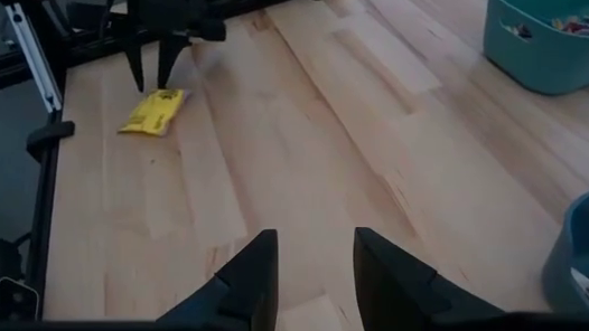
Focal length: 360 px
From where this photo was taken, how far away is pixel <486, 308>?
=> The depth is 6.2 centimetres.
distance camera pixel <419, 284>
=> About 7.0 centimetres.
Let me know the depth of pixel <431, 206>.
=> About 33.7 centimetres.
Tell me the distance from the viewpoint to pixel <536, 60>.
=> Close to 39.0 centimetres.
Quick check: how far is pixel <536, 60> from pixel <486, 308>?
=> ~41.4 centimetres
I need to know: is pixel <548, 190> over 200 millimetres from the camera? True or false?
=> true
